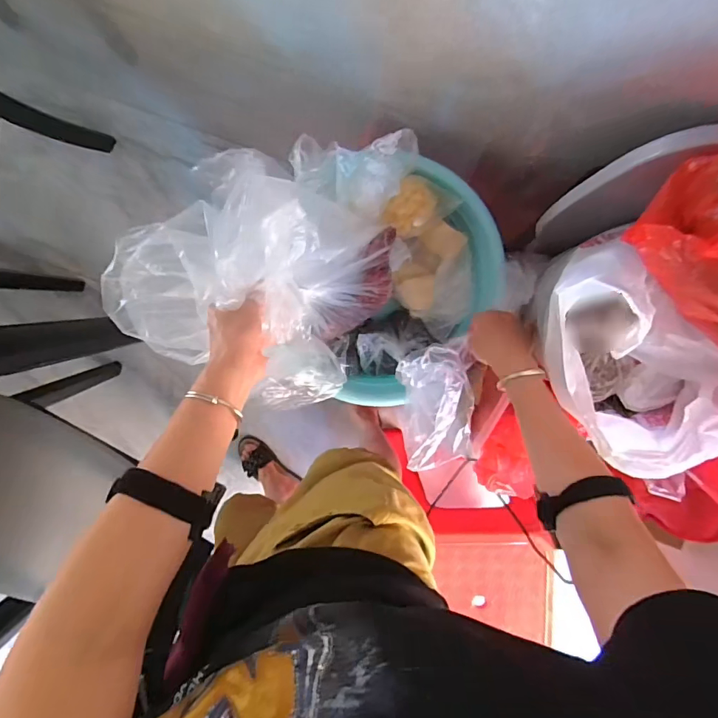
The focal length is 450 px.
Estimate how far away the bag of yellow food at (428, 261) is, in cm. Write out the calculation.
Edges: (418, 175), (442, 340)
Physical size ≈ 26.0 cm
Size in the image = √((442 - 418)² + (340 - 175)²) = 167 px
Depth = focal length × physical size / size in the image = 450 × 26.0 / 167 = 70.1 cm
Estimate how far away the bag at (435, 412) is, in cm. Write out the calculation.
Edges: (433, 344), (441, 465)
Physical size ≈ 16.1 cm
Size in the image = √((441 - 433)² + (465 - 344)²) = 121 px
Depth = focal length × physical size / size in the image = 450 × 16.1 / 121 = 59.9 cm
